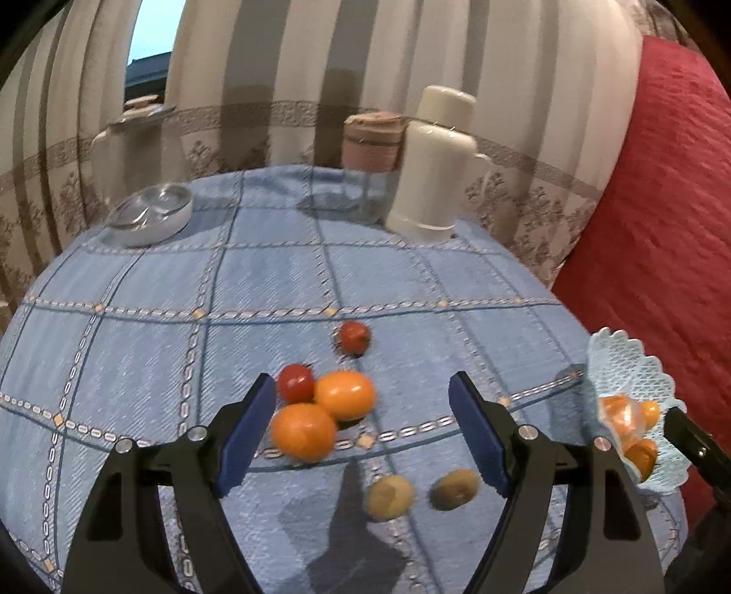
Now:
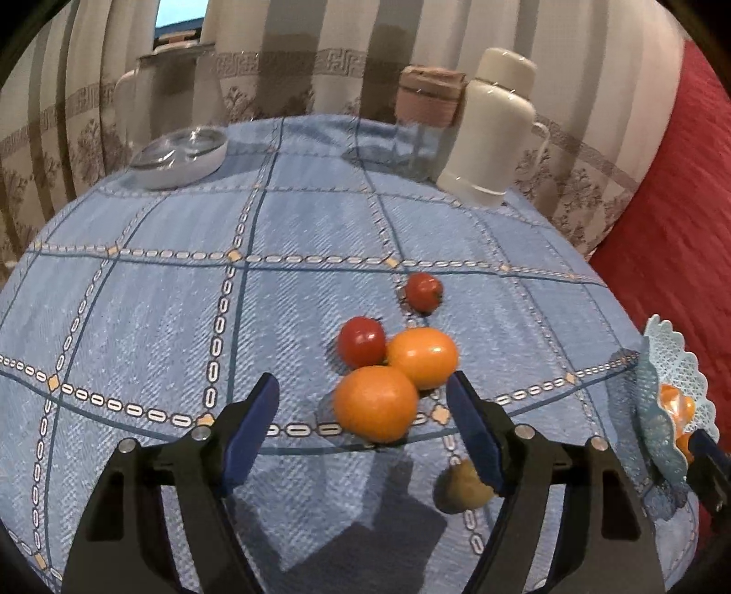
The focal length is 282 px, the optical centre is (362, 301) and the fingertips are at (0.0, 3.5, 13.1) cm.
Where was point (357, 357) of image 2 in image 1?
[289, 397]
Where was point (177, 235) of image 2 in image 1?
[152, 294]
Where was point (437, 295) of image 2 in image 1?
[364, 339]
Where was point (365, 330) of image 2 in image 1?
[297, 374]
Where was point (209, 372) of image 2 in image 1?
[181, 410]
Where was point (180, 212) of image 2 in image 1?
[153, 272]
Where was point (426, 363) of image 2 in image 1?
[344, 401]
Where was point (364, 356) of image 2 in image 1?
[295, 396]
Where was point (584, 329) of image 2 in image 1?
[527, 352]
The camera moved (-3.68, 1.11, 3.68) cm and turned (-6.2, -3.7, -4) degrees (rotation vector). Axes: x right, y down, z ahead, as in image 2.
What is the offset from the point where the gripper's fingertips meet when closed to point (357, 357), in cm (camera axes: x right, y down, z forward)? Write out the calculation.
Same point in image 1: (289, 397)
Lens distortion: too large to triangulate
Depth by eye: about 14.6 cm
Right of the camera = (x - centre x) * depth / focal length = (357 - 362) * 14.6 / 282 = -0.3 cm
Down from the camera = (y - centre y) * depth / focal length = (357 - 301) * 14.6 / 282 = 2.9 cm
Offset = (right, down, depth) - fingertips = (-0.3, 2.9, 14.6) - (0.0, 3.5, 13.1) = (-0.3, -0.6, 1.5) cm
Between the fingers? no
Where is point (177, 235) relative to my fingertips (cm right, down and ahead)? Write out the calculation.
Same point in image 1: (152, 294)
Lens distortion: too large to triangulate
Depth by eye: about 20.7 cm
Right of the camera: about -16.4 cm
Down from the camera: about -5.8 cm
Offset = (right, down, depth) - fingertips = (-16.4, -5.8, 20.7) - (0.0, 3.5, 13.1) = (-16.4, -9.3, 7.6) cm
Between the fingers? no
